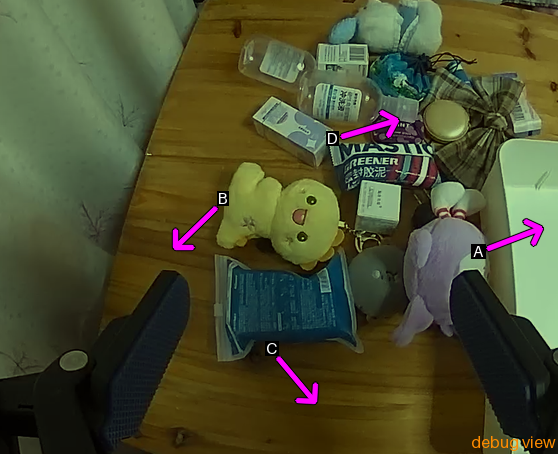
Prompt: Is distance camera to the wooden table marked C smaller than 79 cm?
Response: yes

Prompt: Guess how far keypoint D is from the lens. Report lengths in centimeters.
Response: roughly 40.0 cm

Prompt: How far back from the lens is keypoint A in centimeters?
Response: roughly 35.7 cm

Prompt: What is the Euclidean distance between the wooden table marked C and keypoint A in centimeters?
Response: roughly 28.0 cm

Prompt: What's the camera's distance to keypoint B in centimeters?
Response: roughly 40.8 cm

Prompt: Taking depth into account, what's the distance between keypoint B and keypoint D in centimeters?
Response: roughly 26.4 cm

